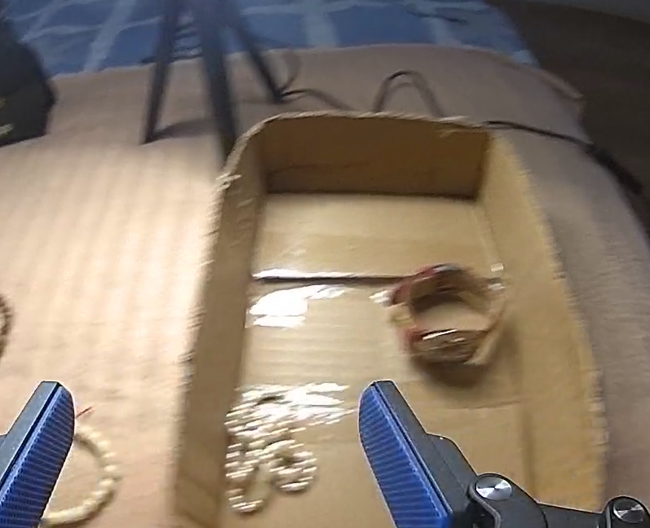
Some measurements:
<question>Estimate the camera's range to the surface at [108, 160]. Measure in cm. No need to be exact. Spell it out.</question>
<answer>Thirty-nine centimetres</answer>
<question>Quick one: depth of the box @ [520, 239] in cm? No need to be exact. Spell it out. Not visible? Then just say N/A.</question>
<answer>Twenty-eight centimetres</answer>
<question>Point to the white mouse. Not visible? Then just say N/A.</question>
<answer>N/A</answer>
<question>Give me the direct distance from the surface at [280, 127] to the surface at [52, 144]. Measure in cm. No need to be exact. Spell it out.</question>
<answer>Twenty-four centimetres</answer>
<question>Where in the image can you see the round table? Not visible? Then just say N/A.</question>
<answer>N/A</answer>
